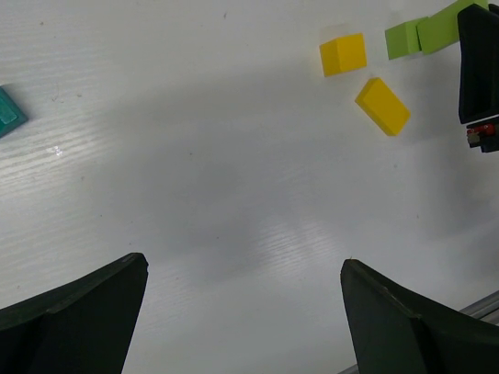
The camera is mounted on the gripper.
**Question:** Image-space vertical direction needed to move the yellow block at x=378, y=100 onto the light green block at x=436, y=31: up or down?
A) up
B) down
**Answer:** A

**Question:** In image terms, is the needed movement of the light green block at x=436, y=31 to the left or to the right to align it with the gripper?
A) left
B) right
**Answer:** A

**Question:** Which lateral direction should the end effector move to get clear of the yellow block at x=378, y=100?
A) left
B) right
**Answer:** A

